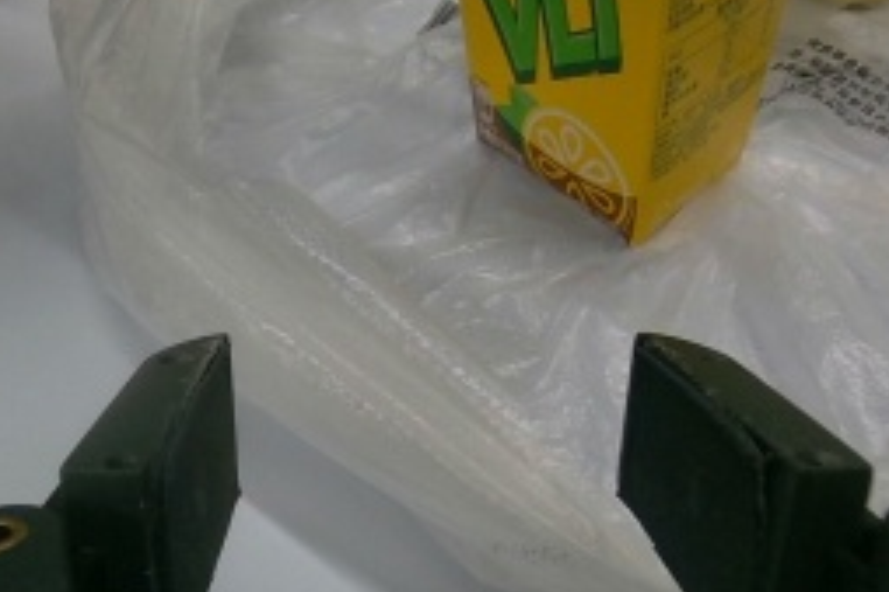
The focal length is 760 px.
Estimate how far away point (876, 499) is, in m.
0.15
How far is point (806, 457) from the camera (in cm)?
7.3
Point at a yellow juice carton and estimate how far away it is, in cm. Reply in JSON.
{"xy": [617, 33], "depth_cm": 15.3}
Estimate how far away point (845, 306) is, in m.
0.17
